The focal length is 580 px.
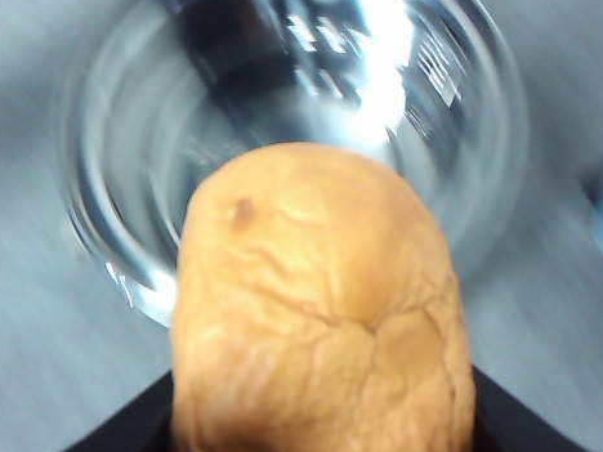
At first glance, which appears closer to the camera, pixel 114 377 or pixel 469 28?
pixel 469 28

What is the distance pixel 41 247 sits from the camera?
0.437 meters

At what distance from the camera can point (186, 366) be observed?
0.307ft

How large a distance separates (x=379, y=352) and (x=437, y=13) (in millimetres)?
255

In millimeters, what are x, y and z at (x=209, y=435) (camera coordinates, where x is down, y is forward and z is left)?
(31, 87, 14)

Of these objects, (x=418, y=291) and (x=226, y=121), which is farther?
(x=226, y=121)

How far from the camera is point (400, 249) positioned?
3.89 inches

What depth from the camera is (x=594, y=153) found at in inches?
16.22

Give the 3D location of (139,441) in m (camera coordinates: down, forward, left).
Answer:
(0.032, 0.087, 0.024)

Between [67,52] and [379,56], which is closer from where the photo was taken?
[379,56]

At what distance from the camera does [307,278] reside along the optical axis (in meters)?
0.093

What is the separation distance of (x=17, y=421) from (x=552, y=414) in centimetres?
36.4

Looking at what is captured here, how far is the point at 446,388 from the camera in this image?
0.304 ft

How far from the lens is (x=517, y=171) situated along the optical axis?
1.361 feet

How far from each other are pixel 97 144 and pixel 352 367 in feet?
0.883

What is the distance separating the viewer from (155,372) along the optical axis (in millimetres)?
411

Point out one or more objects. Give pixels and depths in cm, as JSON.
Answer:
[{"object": "open steamer", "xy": [299, 102], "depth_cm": 39.7}, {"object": "orange-brown potato", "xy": [324, 348], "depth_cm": 8.8}]
